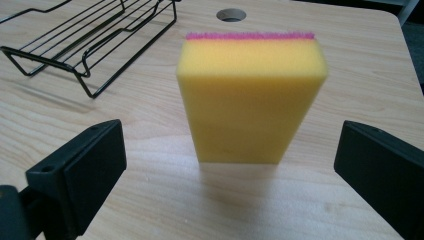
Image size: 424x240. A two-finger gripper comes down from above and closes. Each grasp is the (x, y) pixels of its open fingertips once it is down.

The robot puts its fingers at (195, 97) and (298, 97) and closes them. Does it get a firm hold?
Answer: No

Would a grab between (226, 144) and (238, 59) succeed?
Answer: Yes

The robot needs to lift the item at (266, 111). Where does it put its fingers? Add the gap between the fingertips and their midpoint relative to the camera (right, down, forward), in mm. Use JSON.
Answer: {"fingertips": [[173, 93], [322, 97]], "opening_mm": 87, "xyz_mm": [20, -14, 127]}

